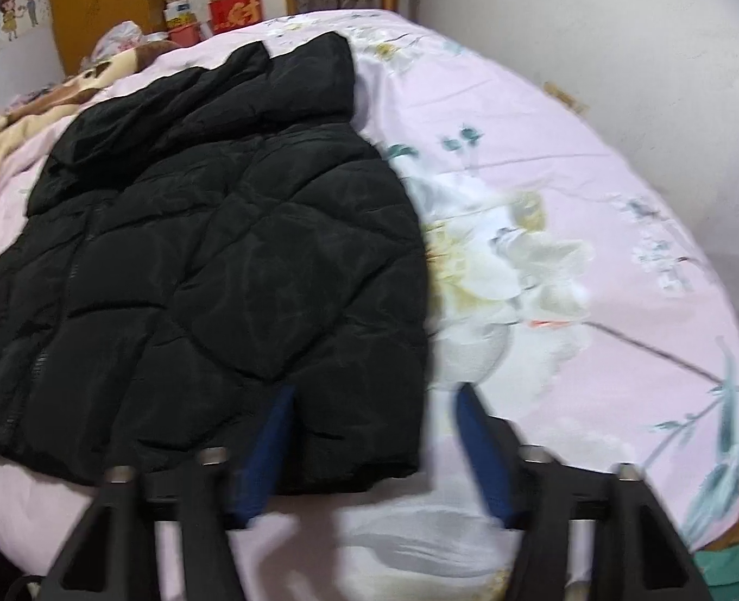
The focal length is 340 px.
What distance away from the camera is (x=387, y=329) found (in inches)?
5.04

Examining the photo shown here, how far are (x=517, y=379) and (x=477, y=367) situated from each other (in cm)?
1.8

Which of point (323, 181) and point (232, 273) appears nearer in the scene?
point (232, 273)

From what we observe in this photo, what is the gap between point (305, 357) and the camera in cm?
12.5

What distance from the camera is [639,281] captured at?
0.147 meters

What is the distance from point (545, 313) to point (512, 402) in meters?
0.058

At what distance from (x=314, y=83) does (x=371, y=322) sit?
0.907ft

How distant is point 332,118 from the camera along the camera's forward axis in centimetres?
28.4

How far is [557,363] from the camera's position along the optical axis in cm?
12.4

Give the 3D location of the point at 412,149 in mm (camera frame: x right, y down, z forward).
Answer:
(33, -118, 241)

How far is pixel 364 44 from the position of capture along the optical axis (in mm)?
435

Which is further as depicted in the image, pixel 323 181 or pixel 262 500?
pixel 323 181

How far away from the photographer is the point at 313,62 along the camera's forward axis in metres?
0.292

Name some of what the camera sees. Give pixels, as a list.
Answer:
- cartoon wall sticker [16,6]

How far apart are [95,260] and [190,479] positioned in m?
0.207

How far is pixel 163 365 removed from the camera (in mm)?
137

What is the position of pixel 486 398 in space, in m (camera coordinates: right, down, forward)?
(0.045, 0.038, 0.121)

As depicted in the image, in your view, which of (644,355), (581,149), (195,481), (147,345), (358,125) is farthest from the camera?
(358,125)
